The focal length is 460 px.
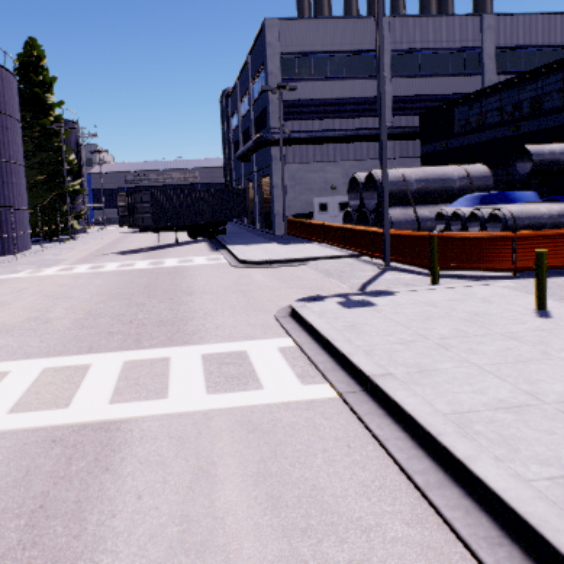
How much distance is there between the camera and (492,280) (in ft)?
45.9

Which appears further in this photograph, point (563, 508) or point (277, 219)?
point (277, 219)

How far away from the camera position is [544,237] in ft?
48.0

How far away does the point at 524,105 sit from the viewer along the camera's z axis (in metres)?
22.8

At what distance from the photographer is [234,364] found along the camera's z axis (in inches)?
316

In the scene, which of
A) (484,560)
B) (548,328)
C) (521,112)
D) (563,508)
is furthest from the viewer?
(521,112)

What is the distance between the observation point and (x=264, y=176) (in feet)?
123

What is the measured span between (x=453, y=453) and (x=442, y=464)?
0.83 ft

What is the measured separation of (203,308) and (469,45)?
3255 centimetres

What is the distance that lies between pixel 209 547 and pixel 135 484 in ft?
3.88

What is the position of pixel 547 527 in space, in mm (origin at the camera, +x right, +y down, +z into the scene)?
(1880, 1738, 3821)

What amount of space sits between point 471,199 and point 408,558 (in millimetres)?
17747

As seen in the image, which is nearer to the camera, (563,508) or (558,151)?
(563,508)

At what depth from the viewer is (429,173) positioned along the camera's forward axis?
22311 mm

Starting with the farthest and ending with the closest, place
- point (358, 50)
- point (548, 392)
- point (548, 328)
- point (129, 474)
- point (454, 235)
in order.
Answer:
point (358, 50) → point (454, 235) → point (548, 328) → point (548, 392) → point (129, 474)

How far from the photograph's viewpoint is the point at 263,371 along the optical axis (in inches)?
303

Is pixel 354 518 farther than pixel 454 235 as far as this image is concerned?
No

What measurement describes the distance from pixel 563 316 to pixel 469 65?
31.3 metres

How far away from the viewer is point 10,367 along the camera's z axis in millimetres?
8048

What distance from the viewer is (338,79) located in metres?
32.6

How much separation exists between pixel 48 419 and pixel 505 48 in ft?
130

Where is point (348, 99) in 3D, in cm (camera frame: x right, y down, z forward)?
(465, -1327, 3302)

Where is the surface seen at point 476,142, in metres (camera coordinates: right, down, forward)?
(10.45, -7.78, 26.24)
